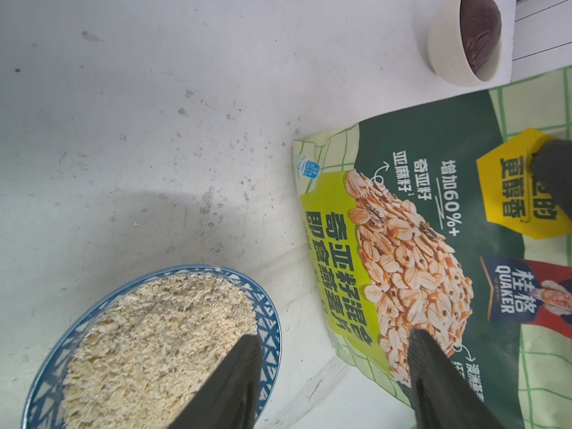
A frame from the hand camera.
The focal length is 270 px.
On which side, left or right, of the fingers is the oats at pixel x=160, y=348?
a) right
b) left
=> b)
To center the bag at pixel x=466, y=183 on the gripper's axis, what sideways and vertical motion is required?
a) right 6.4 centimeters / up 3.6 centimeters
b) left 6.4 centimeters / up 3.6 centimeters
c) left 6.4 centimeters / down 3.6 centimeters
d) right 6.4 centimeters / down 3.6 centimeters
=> a)
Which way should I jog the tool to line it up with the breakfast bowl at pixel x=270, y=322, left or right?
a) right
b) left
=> b)
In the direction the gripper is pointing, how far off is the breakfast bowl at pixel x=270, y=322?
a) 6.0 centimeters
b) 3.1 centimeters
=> a)
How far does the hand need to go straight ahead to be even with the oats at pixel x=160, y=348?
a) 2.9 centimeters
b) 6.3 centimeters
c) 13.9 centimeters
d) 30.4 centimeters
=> a)
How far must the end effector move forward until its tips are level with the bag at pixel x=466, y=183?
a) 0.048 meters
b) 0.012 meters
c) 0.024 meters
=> a)
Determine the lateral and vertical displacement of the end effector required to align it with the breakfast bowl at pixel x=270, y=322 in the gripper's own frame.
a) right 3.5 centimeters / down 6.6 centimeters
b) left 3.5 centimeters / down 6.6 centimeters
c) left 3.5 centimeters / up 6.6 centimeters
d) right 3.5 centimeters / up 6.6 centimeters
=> b)
